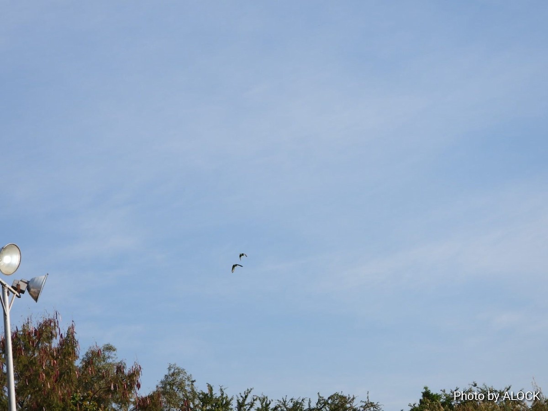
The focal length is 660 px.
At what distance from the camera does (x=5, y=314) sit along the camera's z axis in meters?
18.1

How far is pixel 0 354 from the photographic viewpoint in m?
47.8

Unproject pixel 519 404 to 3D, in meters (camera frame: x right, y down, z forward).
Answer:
(8.73, 7.08, 23.33)

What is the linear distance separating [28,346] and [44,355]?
1.49m

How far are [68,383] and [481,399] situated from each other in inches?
1163

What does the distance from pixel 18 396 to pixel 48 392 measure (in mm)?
2255

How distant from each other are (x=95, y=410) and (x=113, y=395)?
4577mm

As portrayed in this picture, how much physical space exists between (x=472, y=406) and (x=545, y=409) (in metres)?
4.06

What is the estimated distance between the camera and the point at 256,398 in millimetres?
46281

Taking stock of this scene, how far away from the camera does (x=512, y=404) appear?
2408cm

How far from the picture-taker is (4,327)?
716 inches

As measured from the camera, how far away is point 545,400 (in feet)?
75.9

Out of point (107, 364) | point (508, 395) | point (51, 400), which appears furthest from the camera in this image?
point (107, 364)

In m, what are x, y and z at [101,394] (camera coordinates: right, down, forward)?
(-12.33, 13.54, 47.00)

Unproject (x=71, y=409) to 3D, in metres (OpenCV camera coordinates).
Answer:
(-13.07, 13.16, 42.31)

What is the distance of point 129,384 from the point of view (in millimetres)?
48969

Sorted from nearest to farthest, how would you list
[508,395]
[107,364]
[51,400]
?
1. [508,395]
2. [51,400]
3. [107,364]

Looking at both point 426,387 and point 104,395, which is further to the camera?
point 426,387

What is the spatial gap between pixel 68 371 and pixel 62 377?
626mm

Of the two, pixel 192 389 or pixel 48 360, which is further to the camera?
pixel 192 389

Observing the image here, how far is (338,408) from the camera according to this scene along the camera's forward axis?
4856 centimetres

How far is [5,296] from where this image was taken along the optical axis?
1809 cm
